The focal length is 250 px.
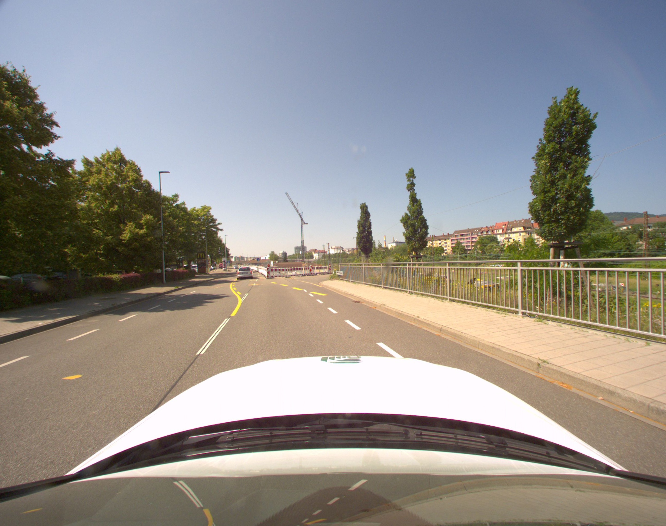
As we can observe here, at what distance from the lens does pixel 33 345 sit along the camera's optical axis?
543 cm

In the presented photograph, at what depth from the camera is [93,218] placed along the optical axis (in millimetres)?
13366

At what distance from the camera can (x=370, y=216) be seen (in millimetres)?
20195

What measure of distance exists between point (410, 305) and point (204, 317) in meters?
6.33

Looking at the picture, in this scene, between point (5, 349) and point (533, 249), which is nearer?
point (5, 349)

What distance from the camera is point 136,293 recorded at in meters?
15.2

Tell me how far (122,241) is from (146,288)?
441cm

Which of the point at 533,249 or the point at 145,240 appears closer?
the point at 533,249

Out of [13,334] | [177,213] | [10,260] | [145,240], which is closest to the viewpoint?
[13,334]

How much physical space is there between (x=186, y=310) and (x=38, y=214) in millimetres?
7577

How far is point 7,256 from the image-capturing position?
9.77 metres

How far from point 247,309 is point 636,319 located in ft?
31.9

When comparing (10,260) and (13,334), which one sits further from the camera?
(10,260)

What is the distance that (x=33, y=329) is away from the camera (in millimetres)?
6503

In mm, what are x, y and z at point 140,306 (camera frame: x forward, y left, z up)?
(10801, 8541, -1906)

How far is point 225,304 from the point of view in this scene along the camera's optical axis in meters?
10.0

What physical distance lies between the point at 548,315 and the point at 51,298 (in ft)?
58.3

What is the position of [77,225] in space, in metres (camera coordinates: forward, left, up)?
(12.89, 13.48, 1.81)

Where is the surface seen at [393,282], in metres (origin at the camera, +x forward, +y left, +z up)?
(11.98, -2.69, -1.00)

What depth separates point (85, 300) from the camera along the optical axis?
1183 centimetres

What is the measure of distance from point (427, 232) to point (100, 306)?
15115 millimetres

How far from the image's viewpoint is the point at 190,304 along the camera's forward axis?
34.4ft

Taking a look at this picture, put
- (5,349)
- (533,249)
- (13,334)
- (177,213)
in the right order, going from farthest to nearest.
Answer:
(177,213), (533,249), (13,334), (5,349)
